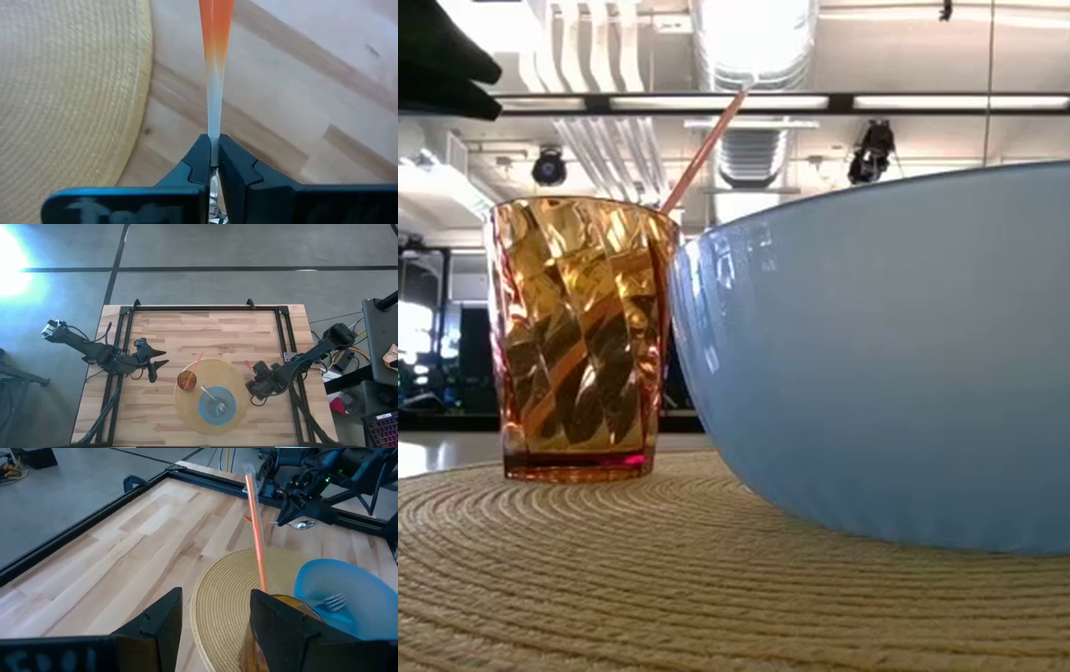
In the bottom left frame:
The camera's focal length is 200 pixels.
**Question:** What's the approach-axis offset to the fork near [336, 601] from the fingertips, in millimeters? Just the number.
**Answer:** 242

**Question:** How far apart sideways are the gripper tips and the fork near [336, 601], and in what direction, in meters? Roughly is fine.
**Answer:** right 0.25

